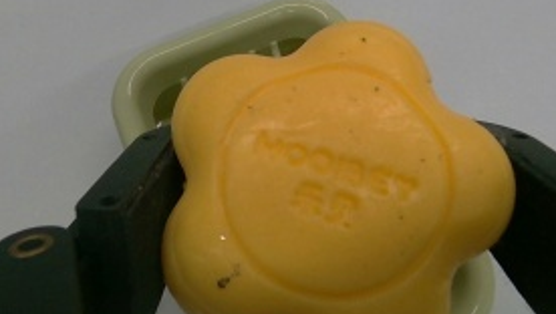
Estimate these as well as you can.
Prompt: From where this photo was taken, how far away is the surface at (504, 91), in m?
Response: Somewhere near 0.178 m.

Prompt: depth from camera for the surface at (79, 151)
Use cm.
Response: Roughly 16.6 cm from the viewpoint.

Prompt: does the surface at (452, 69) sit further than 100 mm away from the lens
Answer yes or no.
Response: Yes

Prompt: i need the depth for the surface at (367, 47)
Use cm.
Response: 6.8 cm from the camera.

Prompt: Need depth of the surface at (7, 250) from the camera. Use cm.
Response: I'd estimate 6.4 cm.

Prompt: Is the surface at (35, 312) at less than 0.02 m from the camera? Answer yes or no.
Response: No

